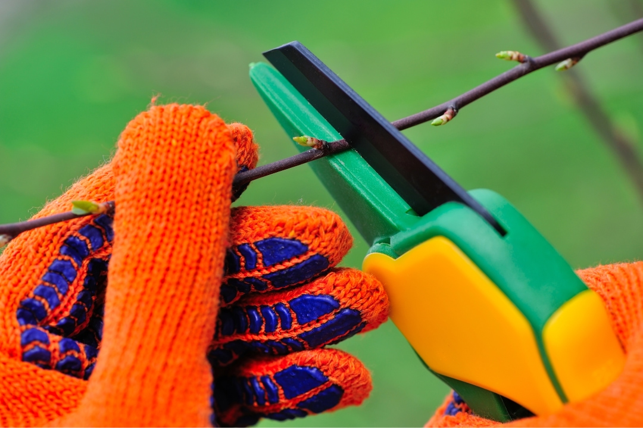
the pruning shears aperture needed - 4.9 cm
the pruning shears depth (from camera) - 22.1 cm
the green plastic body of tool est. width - 4.8 cm
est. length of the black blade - 9.8 cm
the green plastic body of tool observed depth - 22.2 cm
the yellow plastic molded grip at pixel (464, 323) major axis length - 7.4 cm
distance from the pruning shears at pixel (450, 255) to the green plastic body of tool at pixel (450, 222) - 1.0 cm
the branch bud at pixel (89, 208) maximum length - 1.2 cm
